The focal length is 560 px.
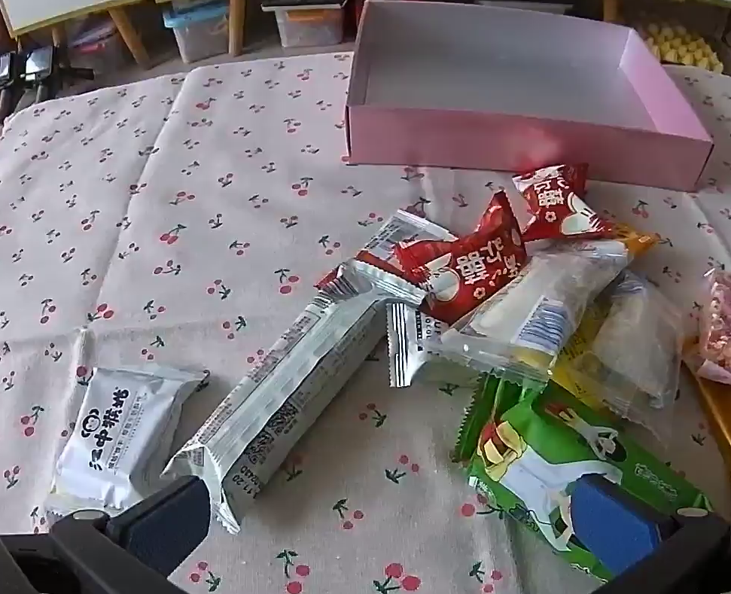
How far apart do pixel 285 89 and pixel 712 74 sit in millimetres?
425

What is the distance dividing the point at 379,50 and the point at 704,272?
0.330m

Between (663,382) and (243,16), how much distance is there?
118.7 centimetres

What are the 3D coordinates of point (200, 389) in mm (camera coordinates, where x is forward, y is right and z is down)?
(262, -80, 44)

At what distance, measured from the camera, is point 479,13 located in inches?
17.66

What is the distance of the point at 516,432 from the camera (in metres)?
0.189

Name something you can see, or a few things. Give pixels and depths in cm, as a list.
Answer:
- empty pink box (516, 143): 33.8 cm
- cloth (94, 229): 34.5 cm

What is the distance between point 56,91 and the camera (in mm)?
1114

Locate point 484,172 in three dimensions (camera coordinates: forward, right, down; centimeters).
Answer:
(36.0, 7.8, -8.3)

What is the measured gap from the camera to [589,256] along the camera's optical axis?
280mm

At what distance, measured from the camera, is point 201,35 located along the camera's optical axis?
3.787 ft

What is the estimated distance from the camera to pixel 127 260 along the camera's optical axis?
12.71 inches

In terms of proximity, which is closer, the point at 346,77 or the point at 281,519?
the point at 281,519

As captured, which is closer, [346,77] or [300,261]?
[300,261]

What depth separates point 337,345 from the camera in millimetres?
242

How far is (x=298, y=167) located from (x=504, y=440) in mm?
241

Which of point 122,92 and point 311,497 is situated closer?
point 311,497

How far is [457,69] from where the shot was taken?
452 millimetres
